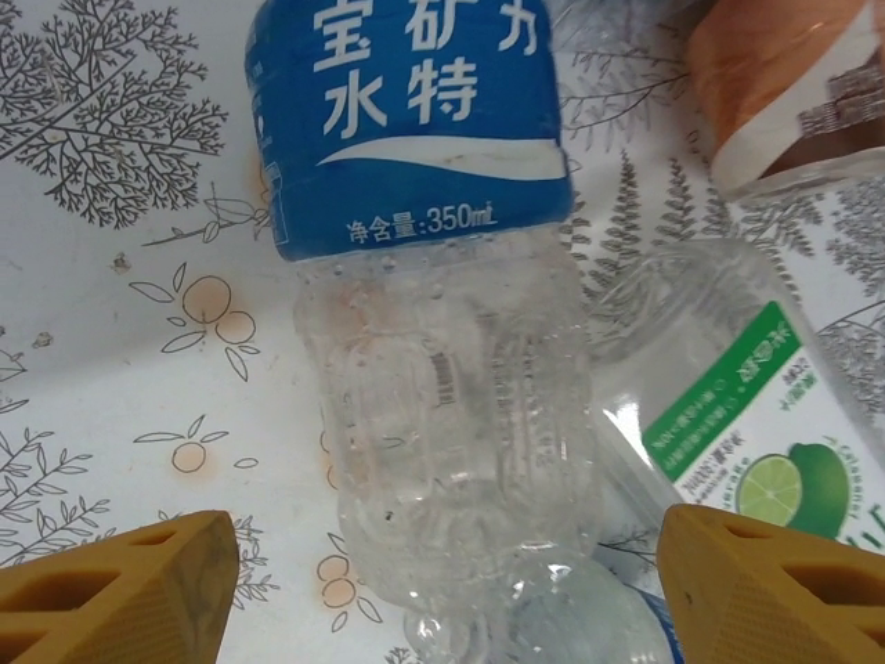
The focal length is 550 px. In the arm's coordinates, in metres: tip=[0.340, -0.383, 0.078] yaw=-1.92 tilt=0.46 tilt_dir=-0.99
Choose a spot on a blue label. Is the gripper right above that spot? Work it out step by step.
Blue label: pixel (415, 173)
Where the gripper would land: (381, 438)
Gap right in the picture ≈ -0.004 m
Gap up in the picture ≈ 0.061 m
Picture right, in the arm's axes = (cos(yaw), sin(yaw)) = (cos(-1.92), sin(-1.92)) = (-0.342, -0.940)
Picture up, in the arm's axes = (-sin(yaw), cos(yaw)) = (0.940, -0.342)
Move = gap right × picture right + gap up × picture up = -0.004 × (-0.342, -0.940) + 0.061 × (0.940, -0.342) = (0.059, -0.017) m
Target = tip + move = (0.340, -0.383) + (0.059, -0.017) = (0.399, -0.400) m
Length of the move = √(0.059² + (-0.017)²) = 0.061 m
Lined up (within 0.02 m)? 0.061 ≥ 0.02, so no
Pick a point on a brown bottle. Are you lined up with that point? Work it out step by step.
Brown bottle: pixel (790, 83)
Where the gripper would land: (381, 438)
Gap right in the picture ≈ 0.088 m
Gap up in the picture ≈ 0.088 m
Picture right, in the arm's axes = (cos(yaw), sin(yaw)) = (cos(-1.92), sin(-1.92)) = (-0.342, -0.940)
Picture up, in the arm's axes = (-sin(yaw), cos(yaw)) = (0.940, -0.342)
Move = gap right × picture right + gap up × picture up = 0.088 × (-0.342, -0.940) + 0.088 × (0.940, -0.342) = (0.053, -0.113) m
Target = tip + move = (0.340, -0.383) + (0.053, -0.113) = (0.393, -0.496) m
Length of the move = √(0.053² + (-0.113)²) = 0.125 m
Lined up (within 0.02 m)? 0.125 ≥ 0.02, so no
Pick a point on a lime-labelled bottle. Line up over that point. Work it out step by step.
Lime-labelled bottle: pixel (748, 428)
Where the gripper would land: (381, 438)
Gap right in the picture ≈ 0.089 m
Gap up in the picture ≈ 0.005 m
Picture right, in the arm's axes = (cos(yaw), sin(yaw)) = (cos(-1.92), sin(-1.92)) = (-0.342, -0.940)
Picture up, in the arm's axes = (-sin(yaw), cos(yaw)) = (0.940, -0.342)
Move = gap right × picture right + gap up × picture up = 0.089 × (-0.342, -0.940) + 0.005 × (0.940, -0.342) = (-0.026, -0.085) m
Target = tip + move = (0.340, -0.383) + (-0.026, -0.085) = (0.314, -0.468) m
Length of the move = √((-0.026)² + (-0.085)²) = 0.089 m
Lined up before the move (within 0.02 m)? 0.089 ≥ 0.02, so no
